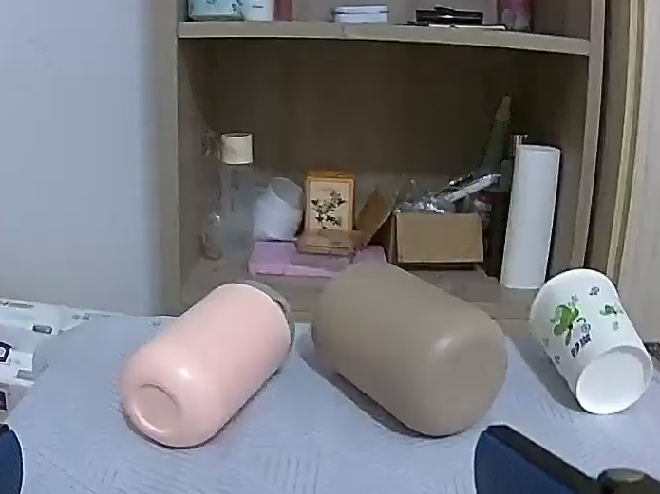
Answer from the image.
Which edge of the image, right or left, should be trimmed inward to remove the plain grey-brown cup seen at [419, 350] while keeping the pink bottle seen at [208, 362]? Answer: right
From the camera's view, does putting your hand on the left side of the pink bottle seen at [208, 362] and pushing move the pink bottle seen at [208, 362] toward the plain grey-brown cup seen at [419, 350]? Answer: yes
